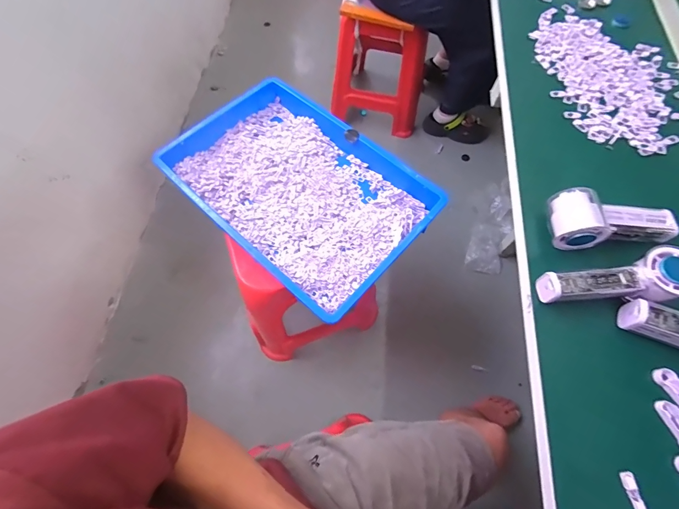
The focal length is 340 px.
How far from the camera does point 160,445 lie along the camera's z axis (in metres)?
0.275

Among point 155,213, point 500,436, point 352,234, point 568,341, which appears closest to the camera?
point 568,341

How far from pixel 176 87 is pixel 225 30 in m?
0.441

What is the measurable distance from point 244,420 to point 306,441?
0.565m

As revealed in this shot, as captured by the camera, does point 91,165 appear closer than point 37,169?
No

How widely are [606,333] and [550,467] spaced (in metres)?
0.167

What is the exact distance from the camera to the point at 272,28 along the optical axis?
1676 millimetres

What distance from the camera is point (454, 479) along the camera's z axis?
0.500m

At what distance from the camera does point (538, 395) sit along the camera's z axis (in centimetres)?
37.3

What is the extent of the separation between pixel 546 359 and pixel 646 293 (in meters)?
0.130

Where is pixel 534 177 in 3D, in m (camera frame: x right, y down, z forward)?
(0.276, -0.109, 0.478)

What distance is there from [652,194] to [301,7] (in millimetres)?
1866

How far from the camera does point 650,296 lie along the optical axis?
375mm

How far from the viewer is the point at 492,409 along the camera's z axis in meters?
0.875

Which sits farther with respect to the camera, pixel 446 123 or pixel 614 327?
pixel 446 123

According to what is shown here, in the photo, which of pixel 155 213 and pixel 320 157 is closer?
pixel 320 157

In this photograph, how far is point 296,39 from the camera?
175.0 centimetres

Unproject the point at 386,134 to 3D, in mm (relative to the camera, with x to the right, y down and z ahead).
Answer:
(198, -504, 1425)

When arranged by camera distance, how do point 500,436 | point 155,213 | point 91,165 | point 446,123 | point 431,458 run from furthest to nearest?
point 446,123 → point 155,213 → point 91,165 → point 500,436 → point 431,458

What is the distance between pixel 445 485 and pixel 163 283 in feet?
3.339

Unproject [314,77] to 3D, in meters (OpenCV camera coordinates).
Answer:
(-0.133, -0.939, 1.796)

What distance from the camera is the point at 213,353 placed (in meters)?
1.076

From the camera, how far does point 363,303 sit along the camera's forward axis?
3.648ft
